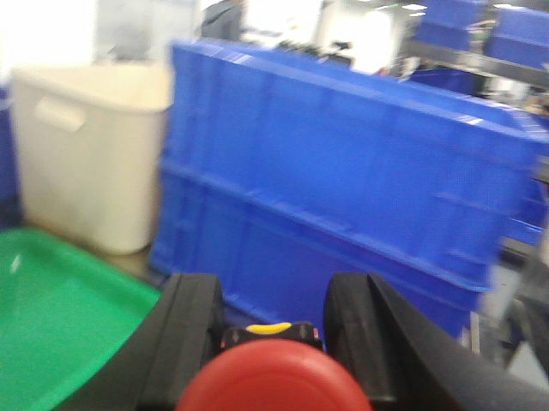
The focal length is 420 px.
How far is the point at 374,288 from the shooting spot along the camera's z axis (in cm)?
11.1

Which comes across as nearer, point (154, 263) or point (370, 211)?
point (370, 211)

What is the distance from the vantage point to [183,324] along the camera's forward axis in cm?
9.8

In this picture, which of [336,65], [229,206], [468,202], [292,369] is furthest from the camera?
[336,65]

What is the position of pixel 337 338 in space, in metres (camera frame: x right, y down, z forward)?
(0.015, 0.035, 0.102)

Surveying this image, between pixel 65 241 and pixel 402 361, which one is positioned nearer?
pixel 402 361

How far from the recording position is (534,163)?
0.390 meters

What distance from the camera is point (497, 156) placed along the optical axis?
0.398 m

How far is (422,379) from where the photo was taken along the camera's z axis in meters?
0.077

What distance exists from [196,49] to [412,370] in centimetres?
47.5

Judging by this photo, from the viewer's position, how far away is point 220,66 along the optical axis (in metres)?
0.491

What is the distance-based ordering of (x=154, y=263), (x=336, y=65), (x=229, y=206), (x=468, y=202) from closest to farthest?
(x=468, y=202) → (x=229, y=206) → (x=154, y=263) → (x=336, y=65)

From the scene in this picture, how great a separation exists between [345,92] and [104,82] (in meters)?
0.507

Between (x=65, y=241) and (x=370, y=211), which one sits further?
(x=65, y=241)

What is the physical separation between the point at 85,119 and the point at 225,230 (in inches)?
8.87

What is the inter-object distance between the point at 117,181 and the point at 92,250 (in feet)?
0.408

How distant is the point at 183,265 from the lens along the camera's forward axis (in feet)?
1.926

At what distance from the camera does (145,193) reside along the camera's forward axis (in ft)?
1.917

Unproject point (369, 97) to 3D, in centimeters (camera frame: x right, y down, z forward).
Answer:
(9.6, -9.5, 42.9)

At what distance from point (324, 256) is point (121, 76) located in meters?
0.549

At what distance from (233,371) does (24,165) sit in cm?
64.9

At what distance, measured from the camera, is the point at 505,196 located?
1.332ft

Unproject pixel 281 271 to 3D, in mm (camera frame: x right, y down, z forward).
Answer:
(10, 99, 527)
